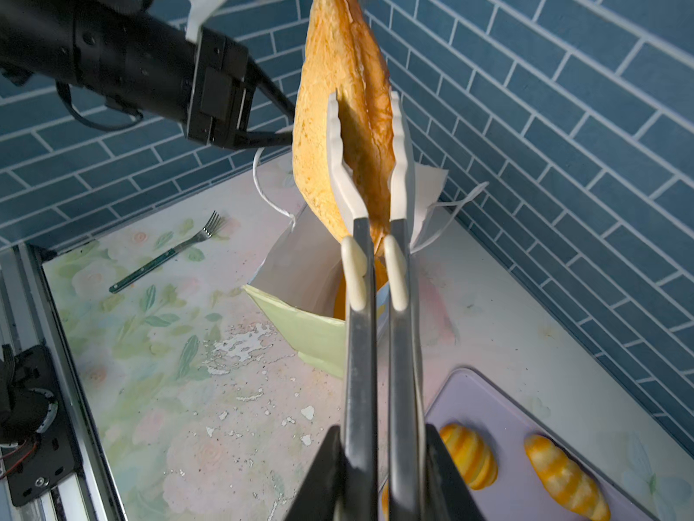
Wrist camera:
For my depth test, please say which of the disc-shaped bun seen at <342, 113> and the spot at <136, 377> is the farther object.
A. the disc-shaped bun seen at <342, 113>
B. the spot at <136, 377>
B. the spot at <136, 377>
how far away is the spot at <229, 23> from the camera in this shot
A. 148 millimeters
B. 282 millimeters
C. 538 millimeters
C. 538 millimeters
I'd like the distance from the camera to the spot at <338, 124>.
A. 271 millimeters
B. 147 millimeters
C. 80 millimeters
B. 147 millimeters
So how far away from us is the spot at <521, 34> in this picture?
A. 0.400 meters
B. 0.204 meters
A. 0.400 meters
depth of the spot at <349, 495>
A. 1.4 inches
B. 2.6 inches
B. 2.6 inches
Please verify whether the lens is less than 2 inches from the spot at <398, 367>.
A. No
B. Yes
A. No
